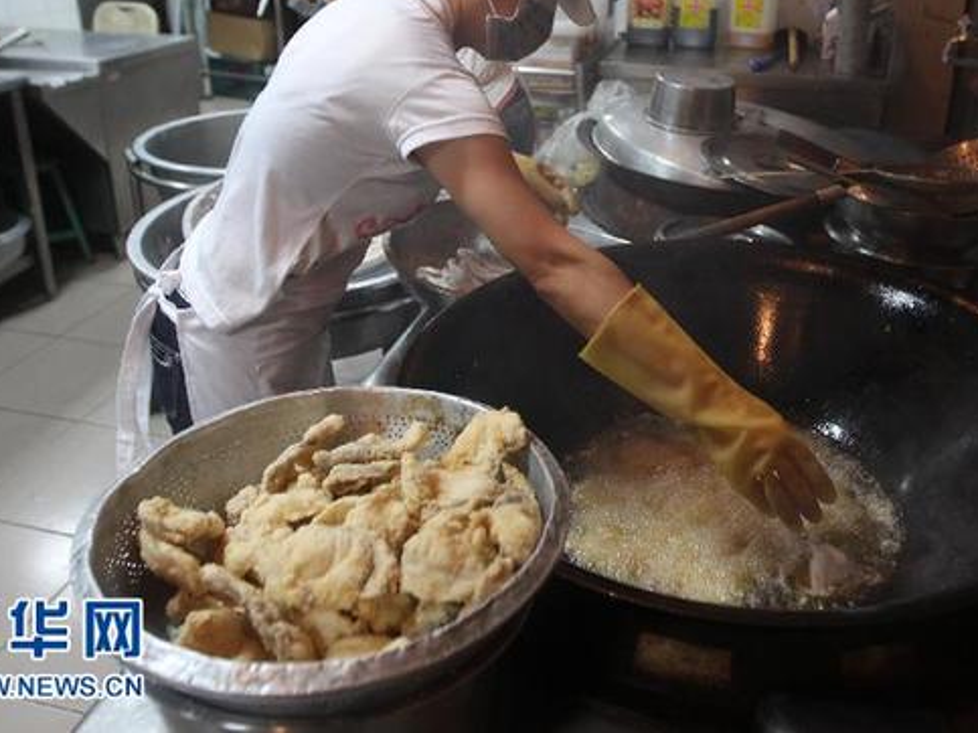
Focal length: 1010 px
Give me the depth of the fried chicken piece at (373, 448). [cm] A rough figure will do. About 86 cm.
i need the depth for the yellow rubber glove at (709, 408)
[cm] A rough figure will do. 105 cm.
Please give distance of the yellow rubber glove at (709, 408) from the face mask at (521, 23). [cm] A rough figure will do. Estimated: 74 cm.
